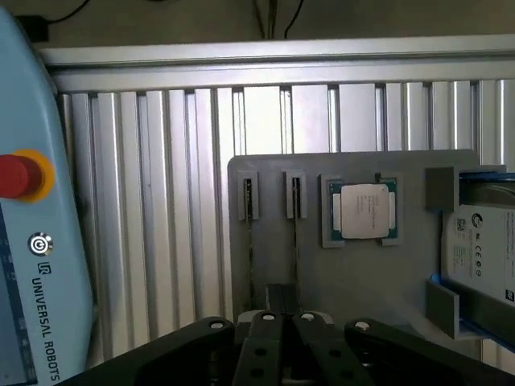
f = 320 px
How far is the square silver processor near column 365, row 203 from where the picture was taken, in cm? Estimated at 24.5 cm.
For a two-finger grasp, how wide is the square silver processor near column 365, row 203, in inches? The square silver processor near column 365, row 203: about 1.5 in.
